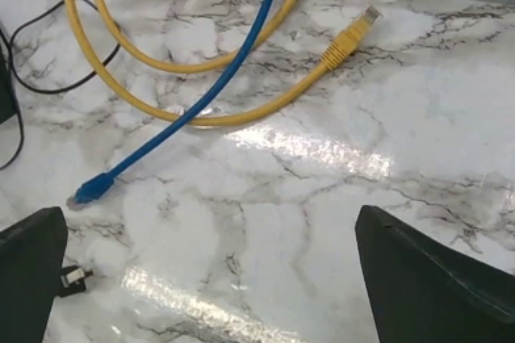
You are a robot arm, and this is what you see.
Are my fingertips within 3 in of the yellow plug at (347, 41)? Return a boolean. false
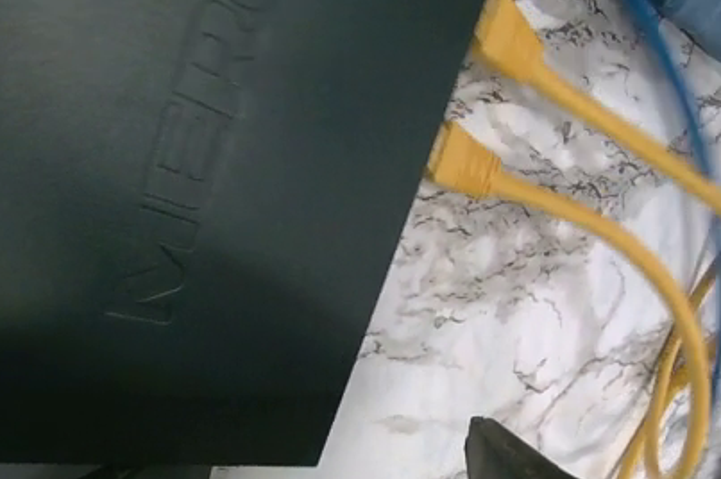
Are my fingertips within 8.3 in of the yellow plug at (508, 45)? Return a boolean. true
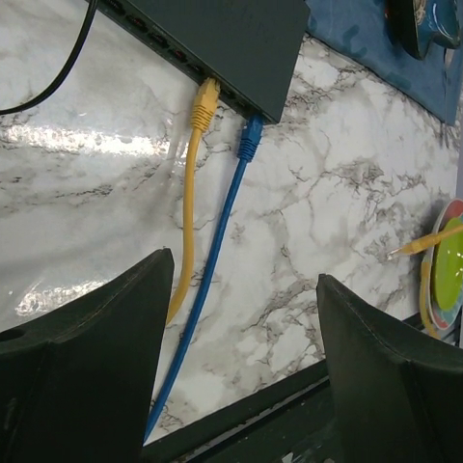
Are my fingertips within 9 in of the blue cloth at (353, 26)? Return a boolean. false
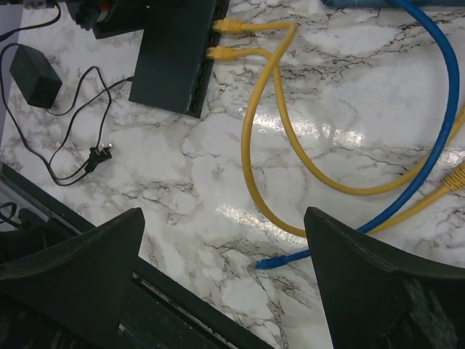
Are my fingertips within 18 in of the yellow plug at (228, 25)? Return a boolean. true
